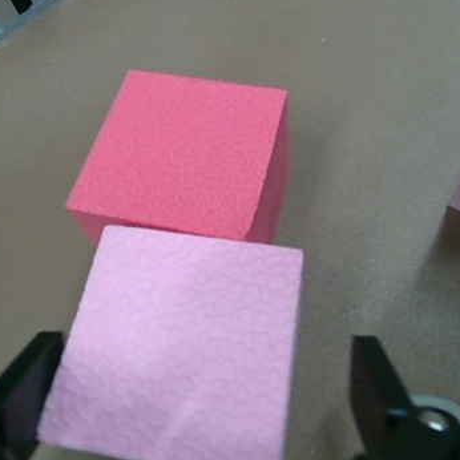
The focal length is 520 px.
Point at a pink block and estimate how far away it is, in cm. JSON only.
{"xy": [173, 379], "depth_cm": 13.2}
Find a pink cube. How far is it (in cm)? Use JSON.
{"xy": [188, 157], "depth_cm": 17.0}
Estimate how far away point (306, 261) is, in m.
0.210
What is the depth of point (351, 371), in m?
0.148
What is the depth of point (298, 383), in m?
0.185
